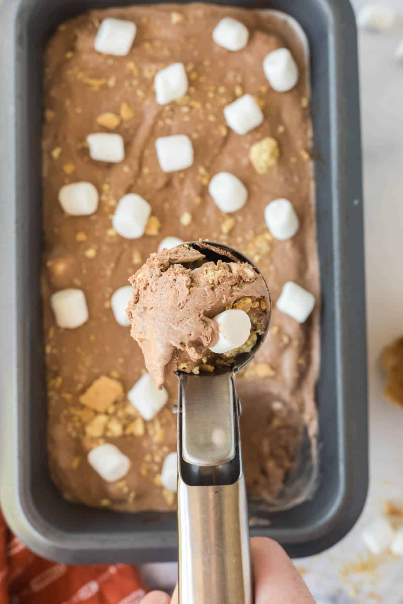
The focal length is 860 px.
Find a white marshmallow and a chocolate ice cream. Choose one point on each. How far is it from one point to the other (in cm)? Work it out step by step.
White marshmallow: pixel (147, 397), depth ≈ 35.8 cm
Chocolate ice cream: pixel (191, 308), depth ≈ 27.0 cm
Difference across the image ≈ 4.3 cm
Depth difference = 35.8 − 27.0 = 8.8 cm
Total distance = √(difference across the image² + depth difference²) = √(4.3² + 8.8²) = 9.8 cm
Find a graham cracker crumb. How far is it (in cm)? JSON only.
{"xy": [102, 394], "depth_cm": 36.2}
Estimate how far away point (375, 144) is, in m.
0.390
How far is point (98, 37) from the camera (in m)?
0.364
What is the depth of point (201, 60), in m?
0.368
